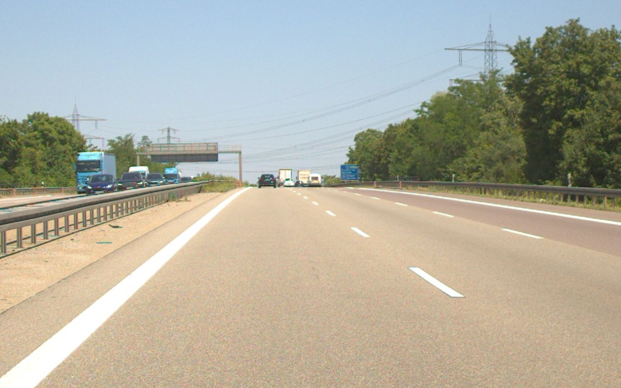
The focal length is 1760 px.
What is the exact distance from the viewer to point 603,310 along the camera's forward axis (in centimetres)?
1888

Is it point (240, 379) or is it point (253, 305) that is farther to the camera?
point (253, 305)

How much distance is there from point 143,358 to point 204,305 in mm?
5107

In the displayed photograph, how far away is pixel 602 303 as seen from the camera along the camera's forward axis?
64.4 ft

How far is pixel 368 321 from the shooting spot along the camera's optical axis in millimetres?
16991

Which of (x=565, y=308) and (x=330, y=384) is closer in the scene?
(x=330, y=384)

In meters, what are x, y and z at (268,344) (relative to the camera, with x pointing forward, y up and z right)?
(14.79, -1.26, -0.36)

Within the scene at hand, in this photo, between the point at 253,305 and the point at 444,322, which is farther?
the point at 253,305

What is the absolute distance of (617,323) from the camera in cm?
1720

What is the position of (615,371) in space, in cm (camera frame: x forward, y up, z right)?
(1319, -132, 227)

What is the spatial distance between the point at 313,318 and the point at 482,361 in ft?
12.4

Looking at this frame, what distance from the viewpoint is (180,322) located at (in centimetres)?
1674

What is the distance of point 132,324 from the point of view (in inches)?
651

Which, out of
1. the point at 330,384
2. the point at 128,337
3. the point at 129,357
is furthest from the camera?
the point at 128,337

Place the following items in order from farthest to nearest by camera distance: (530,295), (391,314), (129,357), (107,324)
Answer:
(530,295)
(391,314)
(107,324)
(129,357)

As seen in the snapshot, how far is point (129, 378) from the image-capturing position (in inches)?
486

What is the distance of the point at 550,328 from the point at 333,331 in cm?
211

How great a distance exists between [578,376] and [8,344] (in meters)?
4.82

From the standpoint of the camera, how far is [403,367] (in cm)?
1313

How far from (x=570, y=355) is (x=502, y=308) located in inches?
179

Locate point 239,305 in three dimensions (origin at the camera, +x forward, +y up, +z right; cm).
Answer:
(1853, -117, -74)

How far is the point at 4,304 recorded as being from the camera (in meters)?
18.9

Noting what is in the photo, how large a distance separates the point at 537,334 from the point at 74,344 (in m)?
4.22
